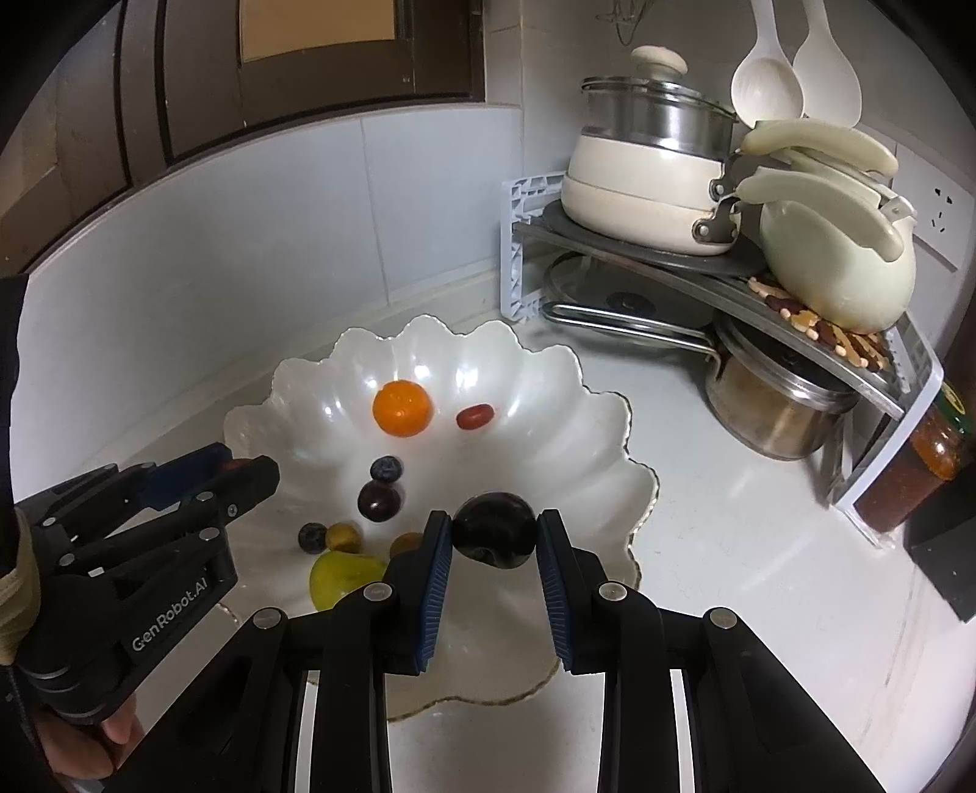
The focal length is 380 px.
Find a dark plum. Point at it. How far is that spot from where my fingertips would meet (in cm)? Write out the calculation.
Where the fingertips would meet: pixel (497, 522), depth: about 12.9 cm
Dark plum: pixel (493, 529), depth: about 11.5 cm
Ahead = object depth - fingertip depth = 11.5 - 12.9 = -1.4 cm
Right of the fingertips: about -0.1 cm
Down from the fingertips: about -0.1 cm
Total distance = sqrt(ahead^2 + right^2 + down^2) = sqrt((-1.4)^2 + (-0.1)^2 + (-0.1)^2) = 1.4 cm
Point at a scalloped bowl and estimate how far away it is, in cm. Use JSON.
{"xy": [554, 444], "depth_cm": 26.5}
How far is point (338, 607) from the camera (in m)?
0.07
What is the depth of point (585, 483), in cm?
23.4
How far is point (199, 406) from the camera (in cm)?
27.2
